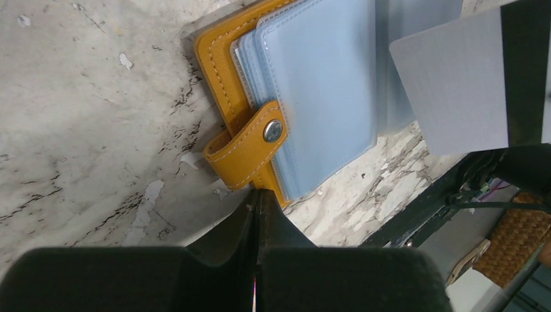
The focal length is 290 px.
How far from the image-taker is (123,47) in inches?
3.38

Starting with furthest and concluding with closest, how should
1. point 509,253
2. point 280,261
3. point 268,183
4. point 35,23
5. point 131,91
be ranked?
1. point 509,253
2. point 268,183
3. point 131,91
4. point 35,23
5. point 280,261

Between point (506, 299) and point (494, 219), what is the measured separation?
184.9 centimetres

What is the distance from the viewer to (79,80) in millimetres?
83

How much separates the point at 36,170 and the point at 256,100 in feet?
0.240

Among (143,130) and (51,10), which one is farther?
(143,130)

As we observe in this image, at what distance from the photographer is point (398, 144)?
220 mm

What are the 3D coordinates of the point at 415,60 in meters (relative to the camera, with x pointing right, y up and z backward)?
(0.058, 0.039, -0.122)

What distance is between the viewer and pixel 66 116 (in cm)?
8.5

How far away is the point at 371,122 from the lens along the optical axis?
16.1 cm

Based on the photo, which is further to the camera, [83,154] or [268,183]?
[268,183]

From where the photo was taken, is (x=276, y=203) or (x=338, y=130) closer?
(x=276, y=203)

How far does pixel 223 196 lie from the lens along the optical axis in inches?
5.44

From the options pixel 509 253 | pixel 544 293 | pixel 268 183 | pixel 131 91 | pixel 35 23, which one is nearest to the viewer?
pixel 35 23

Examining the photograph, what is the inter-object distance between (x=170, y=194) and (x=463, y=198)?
0.378m

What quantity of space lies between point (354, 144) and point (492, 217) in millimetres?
659

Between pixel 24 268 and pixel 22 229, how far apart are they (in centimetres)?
8.2

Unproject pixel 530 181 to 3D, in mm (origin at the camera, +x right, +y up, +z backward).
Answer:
(306, -31, -350)

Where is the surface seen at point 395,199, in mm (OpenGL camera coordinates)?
(109, -40, -267)

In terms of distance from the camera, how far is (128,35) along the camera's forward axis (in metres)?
0.085

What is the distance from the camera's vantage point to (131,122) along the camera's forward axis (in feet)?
0.319

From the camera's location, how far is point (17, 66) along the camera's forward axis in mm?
74
